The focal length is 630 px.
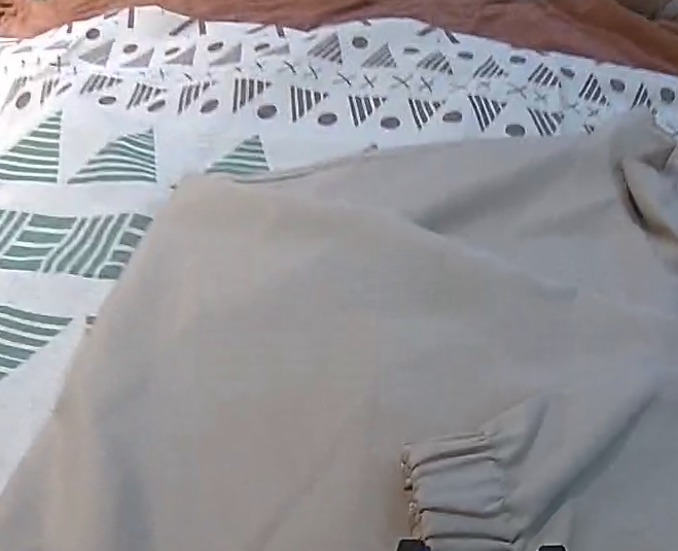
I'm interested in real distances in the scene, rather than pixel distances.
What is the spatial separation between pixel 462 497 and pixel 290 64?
385 mm

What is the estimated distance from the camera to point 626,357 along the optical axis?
10.00 inches

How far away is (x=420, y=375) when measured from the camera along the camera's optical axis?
248 mm

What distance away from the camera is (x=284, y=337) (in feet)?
0.875

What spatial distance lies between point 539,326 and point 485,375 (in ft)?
0.132

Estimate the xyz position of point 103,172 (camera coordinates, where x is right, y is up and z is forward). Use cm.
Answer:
(-15.4, 7.1, 39.2)

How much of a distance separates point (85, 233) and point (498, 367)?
0.242 m

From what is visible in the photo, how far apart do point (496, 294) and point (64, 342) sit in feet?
0.675

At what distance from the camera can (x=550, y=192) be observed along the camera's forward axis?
1.138 ft

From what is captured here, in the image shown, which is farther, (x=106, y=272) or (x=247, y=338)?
(x=106, y=272)

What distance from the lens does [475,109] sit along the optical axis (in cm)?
43.8

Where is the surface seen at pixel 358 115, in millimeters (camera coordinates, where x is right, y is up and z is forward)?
(10, 113, 443)

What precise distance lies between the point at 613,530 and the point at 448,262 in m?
0.149

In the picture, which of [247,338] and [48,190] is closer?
[247,338]

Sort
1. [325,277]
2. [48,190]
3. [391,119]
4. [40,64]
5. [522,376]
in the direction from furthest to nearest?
1. [40,64]
2. [391,119]
3. [48,190]
4. [325,277]
5. [522,376]

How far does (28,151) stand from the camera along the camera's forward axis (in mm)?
417

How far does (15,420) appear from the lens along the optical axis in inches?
9.86

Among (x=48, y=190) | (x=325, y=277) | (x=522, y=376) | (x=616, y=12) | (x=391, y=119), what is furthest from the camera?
(x=616, y=12)

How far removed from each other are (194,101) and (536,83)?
26.0 centimetres

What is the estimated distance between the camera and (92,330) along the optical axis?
277mm

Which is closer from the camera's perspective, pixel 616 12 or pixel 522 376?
pixel 522 376

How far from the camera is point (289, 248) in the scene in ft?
1.017

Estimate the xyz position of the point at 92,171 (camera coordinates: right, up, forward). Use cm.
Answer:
(-16.3, 7.3, 39.3)
